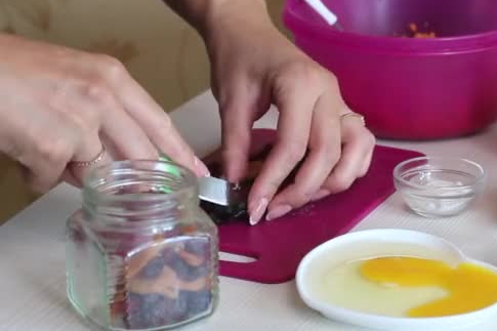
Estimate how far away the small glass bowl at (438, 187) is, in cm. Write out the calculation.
Endpoints: (393, 180), (484, 180)
Real size ≈ 7.8 cm
Size in pixels = 484 - 393 = 91 px
Focal length ≈ 910 px
Distance = focal length × real size / size in pixels = 910 × 7.8 / 91 = 78.0 cm
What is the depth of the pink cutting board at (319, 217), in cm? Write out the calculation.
Endpoints: (224, 275), (378, 145)
Real size ≈ 16.3 cm
Size in pixels = √((378 - 224)² + (275 - 145)²) = 202 px
Distance = focal length × real size / size in pixels = 910 × 16.3 / 202 = 73.4 cm
